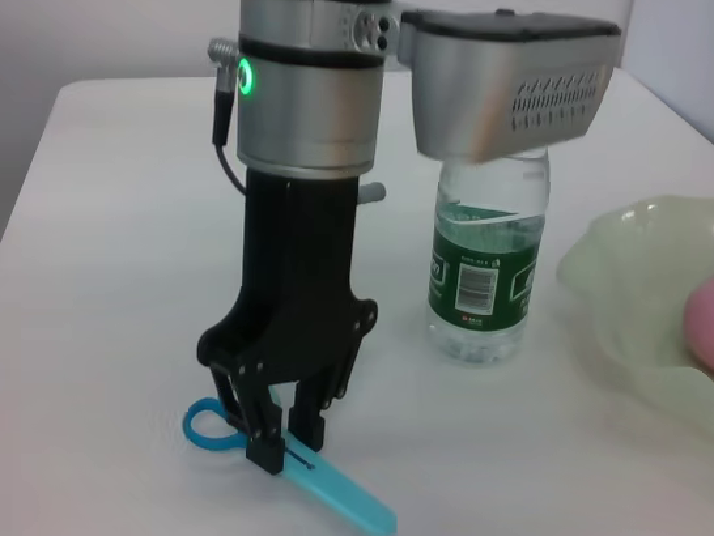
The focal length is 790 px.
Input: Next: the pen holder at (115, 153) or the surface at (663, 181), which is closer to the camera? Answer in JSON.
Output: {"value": null}
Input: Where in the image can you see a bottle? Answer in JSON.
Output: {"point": [488, 273]}
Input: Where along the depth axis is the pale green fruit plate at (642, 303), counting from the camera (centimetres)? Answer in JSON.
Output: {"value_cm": 49.7}
